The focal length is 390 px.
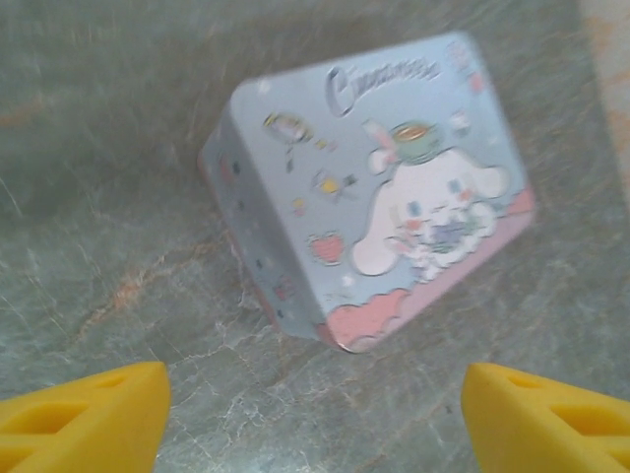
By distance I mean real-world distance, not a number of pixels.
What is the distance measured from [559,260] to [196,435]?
14.51 inches

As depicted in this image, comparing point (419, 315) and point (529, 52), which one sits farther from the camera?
point (529, 52)

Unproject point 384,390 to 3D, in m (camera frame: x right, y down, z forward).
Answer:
(0.051, 0.105, 0.264)

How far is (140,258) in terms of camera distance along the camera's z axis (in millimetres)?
203

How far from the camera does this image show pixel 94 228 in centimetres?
19.5

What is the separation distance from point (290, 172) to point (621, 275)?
462mm

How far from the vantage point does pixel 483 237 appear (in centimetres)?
22.1

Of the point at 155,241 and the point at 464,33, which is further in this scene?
the point at 464,33

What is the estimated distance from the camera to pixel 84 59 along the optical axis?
20.3 cm

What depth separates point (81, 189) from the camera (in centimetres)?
19.4

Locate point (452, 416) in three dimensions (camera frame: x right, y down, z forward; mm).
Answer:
(107, 135, 289)

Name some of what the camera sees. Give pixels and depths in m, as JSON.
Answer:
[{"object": "pale-blue cartoon tin", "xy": [394, 188], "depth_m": 0.193}]

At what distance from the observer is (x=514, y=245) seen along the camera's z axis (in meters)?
0.354

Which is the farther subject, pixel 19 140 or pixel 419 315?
pixel 419 315

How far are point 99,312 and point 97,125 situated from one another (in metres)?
0.097

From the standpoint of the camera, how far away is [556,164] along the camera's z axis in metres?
0.407

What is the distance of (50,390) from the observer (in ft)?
0.245

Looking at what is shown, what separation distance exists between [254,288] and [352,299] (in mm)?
77
